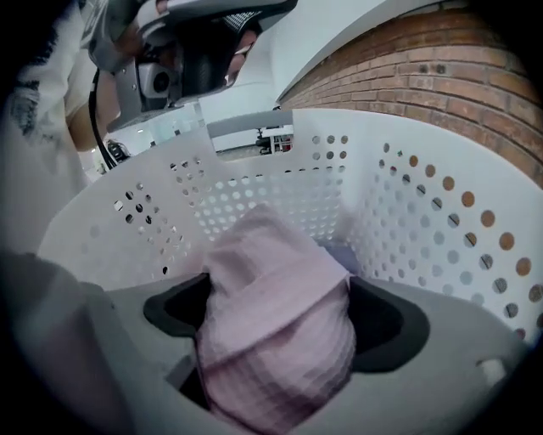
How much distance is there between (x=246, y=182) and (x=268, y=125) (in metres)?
0.061

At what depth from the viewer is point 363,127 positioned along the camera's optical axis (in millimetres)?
96

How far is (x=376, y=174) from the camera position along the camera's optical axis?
104 millimetres

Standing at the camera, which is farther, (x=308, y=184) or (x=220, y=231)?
(x=220, y=231)

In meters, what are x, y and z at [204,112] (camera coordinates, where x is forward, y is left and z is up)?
(3.062, 2.111, 3.113)

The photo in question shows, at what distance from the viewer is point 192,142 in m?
0.104

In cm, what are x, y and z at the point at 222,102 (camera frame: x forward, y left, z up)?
(293.0, 149.6, 328.2)

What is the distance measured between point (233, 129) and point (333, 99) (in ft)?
3.771

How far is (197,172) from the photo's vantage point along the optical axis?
122 mm

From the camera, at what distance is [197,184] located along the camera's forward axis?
13.1 centimetres

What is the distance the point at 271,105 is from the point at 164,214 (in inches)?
169.83

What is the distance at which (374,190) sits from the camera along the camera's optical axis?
0.110 m

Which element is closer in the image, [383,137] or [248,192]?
[383,137]

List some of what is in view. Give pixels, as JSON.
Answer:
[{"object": "bunched pink cloth", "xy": [277, 340]}, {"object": "laundry basket", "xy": [423, 228]}]

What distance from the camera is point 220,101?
2907mm

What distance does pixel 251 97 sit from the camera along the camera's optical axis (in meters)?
2.900

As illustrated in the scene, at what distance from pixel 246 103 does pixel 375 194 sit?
14.431 ft

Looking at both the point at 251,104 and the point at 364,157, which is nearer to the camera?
the point at 364,157
